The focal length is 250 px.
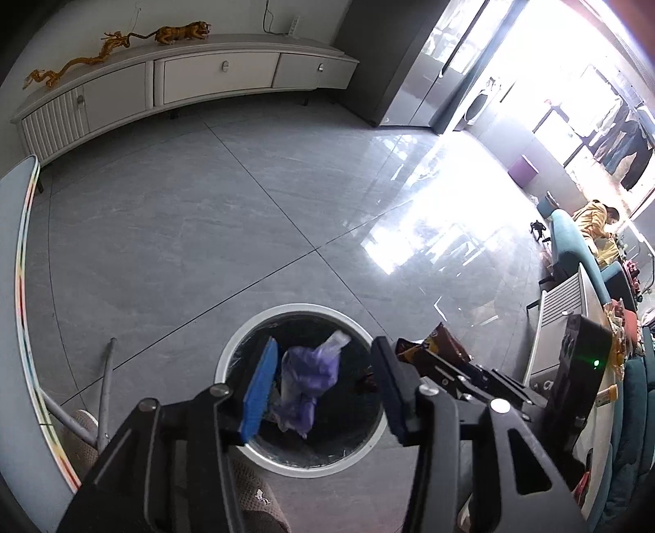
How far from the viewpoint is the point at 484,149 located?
256.9cm

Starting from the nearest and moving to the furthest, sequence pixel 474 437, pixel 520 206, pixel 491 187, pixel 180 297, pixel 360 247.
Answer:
pixel 474 437, pixel 180 297, pixel 360 247, pixel 491 187, pixel 520 206

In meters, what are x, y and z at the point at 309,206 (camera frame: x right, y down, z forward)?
(-0.051, -0.242, 0.849)

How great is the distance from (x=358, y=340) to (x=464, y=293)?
2.456ft

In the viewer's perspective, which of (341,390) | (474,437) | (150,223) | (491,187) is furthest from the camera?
(491,187)

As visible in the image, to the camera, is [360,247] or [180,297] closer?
[180,297]

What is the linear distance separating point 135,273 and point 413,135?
6.284 feet

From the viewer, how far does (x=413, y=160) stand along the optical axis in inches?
53.07

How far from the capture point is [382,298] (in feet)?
2.486

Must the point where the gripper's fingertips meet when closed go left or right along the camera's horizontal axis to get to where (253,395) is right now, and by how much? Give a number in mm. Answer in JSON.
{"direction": "left", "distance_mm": 27}

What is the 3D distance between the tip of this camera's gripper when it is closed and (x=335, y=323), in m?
0.252

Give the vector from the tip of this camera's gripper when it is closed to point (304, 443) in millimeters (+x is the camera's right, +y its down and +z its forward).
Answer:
(-32, 241, 220)

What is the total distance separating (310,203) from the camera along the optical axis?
0.856m

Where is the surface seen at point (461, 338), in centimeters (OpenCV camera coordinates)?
(49.9, 22.3, 79.3)

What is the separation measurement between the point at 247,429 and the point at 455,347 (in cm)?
19.1

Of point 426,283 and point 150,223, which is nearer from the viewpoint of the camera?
point 150,223

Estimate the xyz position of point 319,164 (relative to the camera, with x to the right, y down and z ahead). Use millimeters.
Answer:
(-17, -477, 997)

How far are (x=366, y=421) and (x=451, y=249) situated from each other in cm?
93.0

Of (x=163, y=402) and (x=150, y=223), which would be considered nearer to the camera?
(x=163, y=402)

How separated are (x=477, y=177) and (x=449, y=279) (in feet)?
4.570

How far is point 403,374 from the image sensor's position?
88mm

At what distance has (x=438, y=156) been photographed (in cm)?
157.7

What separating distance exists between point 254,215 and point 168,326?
422 millimetres

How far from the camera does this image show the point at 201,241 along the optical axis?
25.53 inches

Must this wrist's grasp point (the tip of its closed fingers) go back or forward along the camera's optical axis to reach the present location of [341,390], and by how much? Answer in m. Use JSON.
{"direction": "forward", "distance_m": 0.290}

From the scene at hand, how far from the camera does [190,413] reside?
6.7cm

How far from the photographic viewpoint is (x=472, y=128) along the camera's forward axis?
2.613 m
